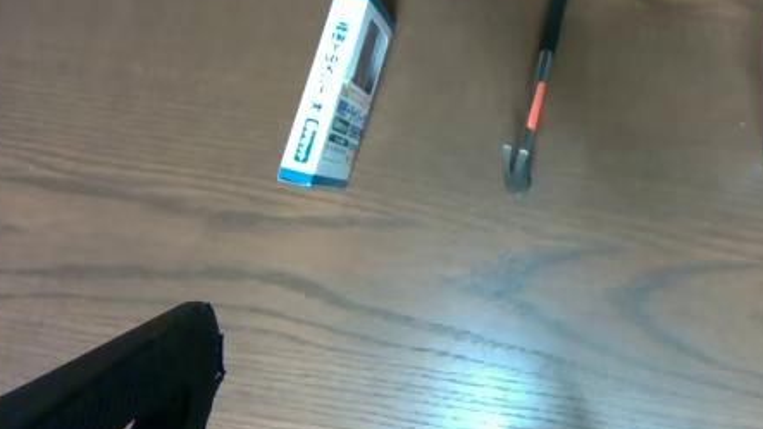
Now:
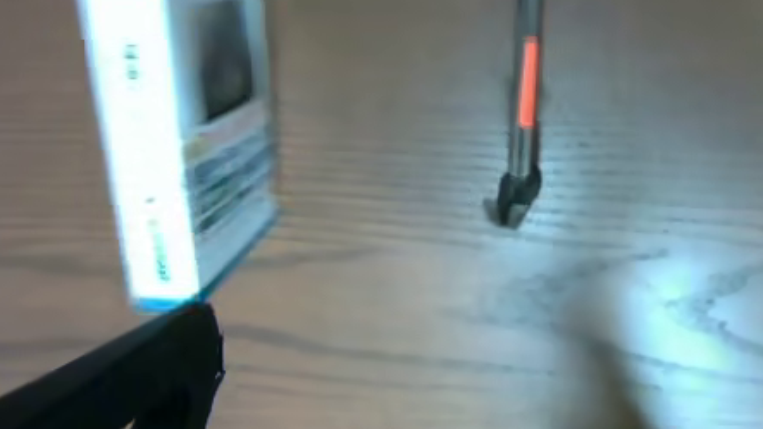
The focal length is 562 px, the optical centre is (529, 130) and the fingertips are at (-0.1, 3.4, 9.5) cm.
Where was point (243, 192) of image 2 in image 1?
[347, 142]
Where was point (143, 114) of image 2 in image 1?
[336, 59]
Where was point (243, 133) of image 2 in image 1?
[361, 107]
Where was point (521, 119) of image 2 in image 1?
[528, 124]
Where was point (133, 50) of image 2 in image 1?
[344, 26]
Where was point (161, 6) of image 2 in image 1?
[364, 9]
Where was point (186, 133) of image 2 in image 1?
[347, 79]
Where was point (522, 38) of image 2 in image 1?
[536, 83]
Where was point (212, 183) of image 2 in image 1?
[343, 118]
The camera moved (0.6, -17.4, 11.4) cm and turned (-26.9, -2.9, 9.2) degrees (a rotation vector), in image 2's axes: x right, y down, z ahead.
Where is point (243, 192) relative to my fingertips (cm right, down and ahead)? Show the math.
Match in image 1: (347, 142)
Lens distortion: small
Without the rotation = (347, 142) rotated by (26.9, 2.9, -9.2) degrees = (345, -106)
Disparity in y = -106 - 192 = -298 px
Pixels from centre = -106 - 130 = -236 px
Depth = (focal length * move down - pixels from centre * move ahead) / disparity = (562 * (-17.4) - (-236) * 11.4) / (-298) = (-9778.8 - (-2690.4)) / (-298) = -7088.4 / (-298) = 23.8 cm
Right of the camera = (x - centre x) * depth / focal length = (243 - 529) * 23.8 / 562 = -12.1 cm
Down from the camera = (y - centre y) * depth / focal length = (192 - 130) * 23.8 / 562 = 2.6 cm
From the fingertips = (right, down, depth) - fingertips = (-12.1, 2.6, 23.8) - (-0.1, 3.4, 9.5) = (-12.0, -0.8, 14.3) cm
Between the fingers? no
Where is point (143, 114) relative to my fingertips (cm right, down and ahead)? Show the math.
Match in image 1: (336, 59)
Lens distortion: small
Without the rotation = (336, 59) rotated by (26.9, 2.9, -9.2) degrees = (303, -206)
Disparity in y = -206 - 114 = -320 px
Pixels from centre = -206 - 130 = -336 px
Depth = (focal length * move down - pixels from centre * move ahead) / disparity = (562 * (-17.4) - (-336) * 11.4) / (-320) = (-9778.8 - (-3830.4)) / (-320) = -5948.4 / (-320) = 18.6 cm
Right of the camera = (x - centre x) * depth / focal length = (143 - 529) * 18.6 / 562 = -12.8 cm
Down from the camera = (y - centre y) * depth / focal length = (114 - 130) * 18.6 / 562 = -0.5 cm
From the fingertips = (right, down, depth) - fingertips = (-12.8, -0.5, 18.6) - (-0.1, 3.4, 9.5) = (-12.7, -3.9, 9.1) cm
Between the fingers? no
